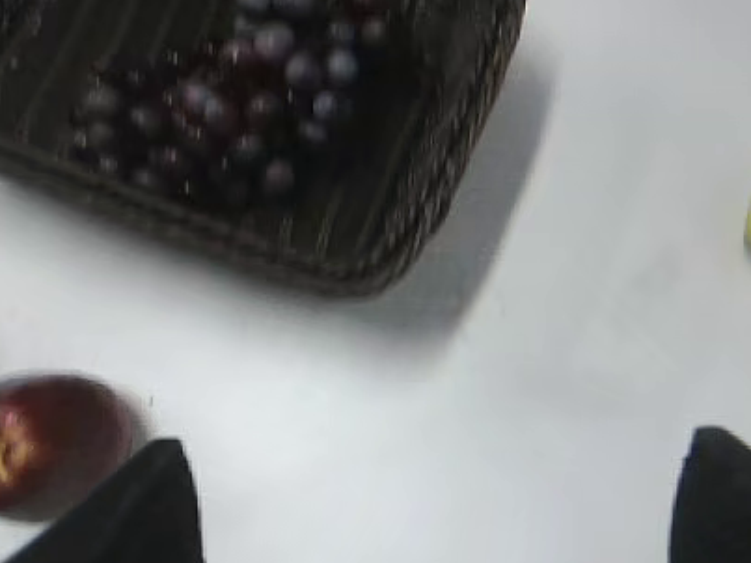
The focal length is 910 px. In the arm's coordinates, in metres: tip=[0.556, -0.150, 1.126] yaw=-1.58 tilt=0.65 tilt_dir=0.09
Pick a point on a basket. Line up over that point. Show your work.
Basket: at (425, 164)
Going straight down, the gripper lands at: (478, 521)
Offset right in the image ≈ -0.021 m
Offset up in the image ≈ 0.157 m
Image right, in the arm's axes = (cos(yaw), sin(yaw)) = (cos(-1.58), sin(-1.58)) = (-0.009, -1.000)
Image up, in the arm's axes = (-sin(yaw), cos(yaw)) = (1.000, -0.009)
Move = offset right × image right + offset up × image up = -0.021 × (-0.009, -1.000) + 0.157 × (1.000, -0.009) = (0.157, 0.020) m
New position = tip + move = (0.556, -0.150) + (0.157, 0.020) = (0.713, -0.130) m
Distance to move = √(0.157² + 0.020²) = 0.158 m
Already lined up (within 0.02 m)? 0.158 ≥ 0.02, so no
